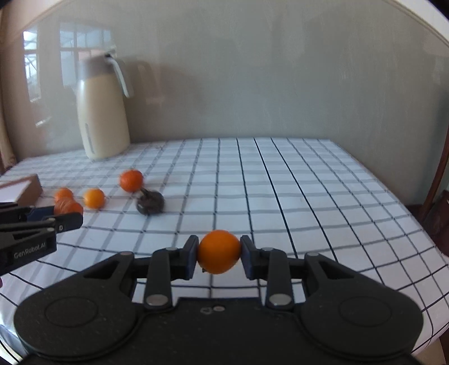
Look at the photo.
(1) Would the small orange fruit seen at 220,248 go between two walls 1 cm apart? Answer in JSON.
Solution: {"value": false}
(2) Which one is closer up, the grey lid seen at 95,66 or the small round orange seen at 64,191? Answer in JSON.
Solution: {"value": "small round orange"}
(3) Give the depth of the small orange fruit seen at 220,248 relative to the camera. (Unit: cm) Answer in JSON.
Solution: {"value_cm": 12.6}
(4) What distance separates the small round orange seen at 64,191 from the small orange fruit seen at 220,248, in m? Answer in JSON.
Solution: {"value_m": 0.330}
